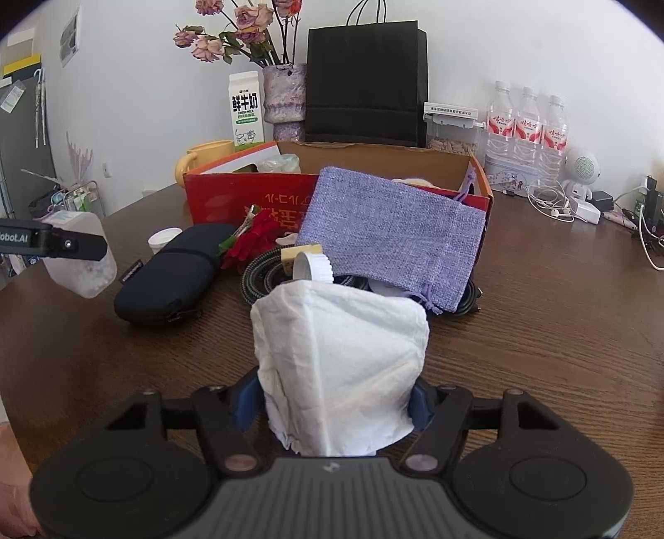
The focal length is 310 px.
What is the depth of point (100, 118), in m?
1.07
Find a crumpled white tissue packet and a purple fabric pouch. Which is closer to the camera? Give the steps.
Crumpled white tissue packet: pixel (340, 357), depth ≈ 10.5 cm
Purple fabric pouch: pixel (394, 232), depth ≈ 23.6 cm
Compare the depths: 10.5 < 23.6
Answer: crumpled white tissue packet
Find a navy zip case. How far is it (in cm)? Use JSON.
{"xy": [170, 274], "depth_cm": 21.6}
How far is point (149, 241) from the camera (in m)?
0.30
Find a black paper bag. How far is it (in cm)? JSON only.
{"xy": [365, 79], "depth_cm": 51.1}
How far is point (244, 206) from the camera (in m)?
0.31
